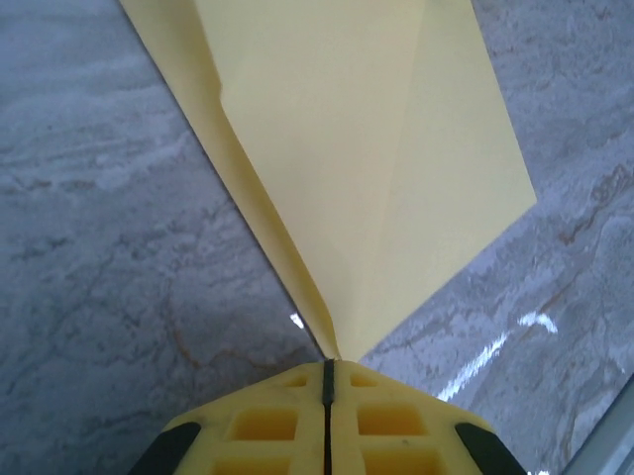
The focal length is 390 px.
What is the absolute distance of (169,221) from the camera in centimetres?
8.0

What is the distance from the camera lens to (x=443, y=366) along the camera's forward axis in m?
0.12

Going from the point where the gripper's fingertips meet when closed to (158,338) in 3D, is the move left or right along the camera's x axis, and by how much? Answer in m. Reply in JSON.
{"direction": "left", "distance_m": 0.035}

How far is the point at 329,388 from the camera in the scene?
0.07m

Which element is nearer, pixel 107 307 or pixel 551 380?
pixel 107 307

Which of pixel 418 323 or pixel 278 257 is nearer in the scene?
pixel 278 257

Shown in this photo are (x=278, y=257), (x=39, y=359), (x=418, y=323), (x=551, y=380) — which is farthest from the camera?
(x=551, y=380)

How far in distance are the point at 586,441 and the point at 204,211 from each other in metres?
0.18

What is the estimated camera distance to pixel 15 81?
0.07 m

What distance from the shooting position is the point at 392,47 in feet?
0.34

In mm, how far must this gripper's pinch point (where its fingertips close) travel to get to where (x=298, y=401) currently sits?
23

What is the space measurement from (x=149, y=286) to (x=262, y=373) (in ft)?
0.11

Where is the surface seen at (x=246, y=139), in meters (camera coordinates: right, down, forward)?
(-0.017, -0.022, 0.086)

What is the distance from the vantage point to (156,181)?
78mm

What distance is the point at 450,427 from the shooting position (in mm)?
61

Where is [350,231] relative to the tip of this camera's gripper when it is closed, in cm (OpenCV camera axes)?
(0.6, -3.7, 0.7)

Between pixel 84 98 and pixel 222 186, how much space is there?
0.098ft

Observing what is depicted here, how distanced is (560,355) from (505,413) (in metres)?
0.03

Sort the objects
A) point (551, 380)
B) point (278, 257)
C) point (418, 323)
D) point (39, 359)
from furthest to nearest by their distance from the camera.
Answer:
1. point (551, 380)
2. point (418, 323)
3. point (278, 257)
4. point (39, 359)

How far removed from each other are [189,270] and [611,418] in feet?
0.63

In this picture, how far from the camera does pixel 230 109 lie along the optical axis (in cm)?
8.4

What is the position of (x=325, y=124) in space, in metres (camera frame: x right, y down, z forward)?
(0.001, -0.028, 0.095)

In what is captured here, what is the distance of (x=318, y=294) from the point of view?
97 millimetres

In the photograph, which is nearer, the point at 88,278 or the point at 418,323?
the point at 88,278

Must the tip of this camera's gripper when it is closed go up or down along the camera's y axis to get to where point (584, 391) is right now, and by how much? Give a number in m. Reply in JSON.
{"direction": "down", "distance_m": 0.027}

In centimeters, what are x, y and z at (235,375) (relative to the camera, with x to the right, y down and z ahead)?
(-2.0, 3.1, 8.8)

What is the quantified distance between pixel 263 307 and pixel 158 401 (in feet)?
0.10
